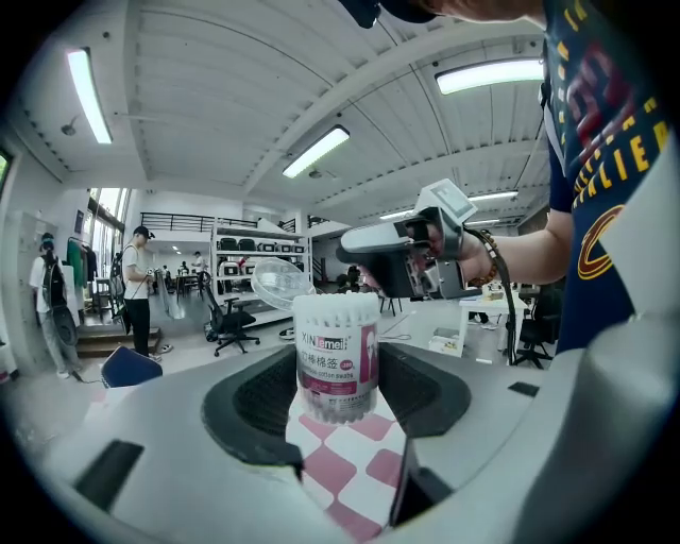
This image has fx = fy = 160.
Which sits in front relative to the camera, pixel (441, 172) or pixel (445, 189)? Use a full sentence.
Between pixel (441, 172) and pixel (445, 189), the lens is nearest to pixel (445, 189).
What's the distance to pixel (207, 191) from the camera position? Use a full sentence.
Pixel (207, 191) sits 8.0 feet from the camera.
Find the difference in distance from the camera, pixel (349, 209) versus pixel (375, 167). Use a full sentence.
Taking pixel (375, 167) as the reference, pixel (349, 209) is farther away by 7.3 feet.
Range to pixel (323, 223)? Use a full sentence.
Pixel (323, 223) lies at roughly 20.1 feet from the camera.
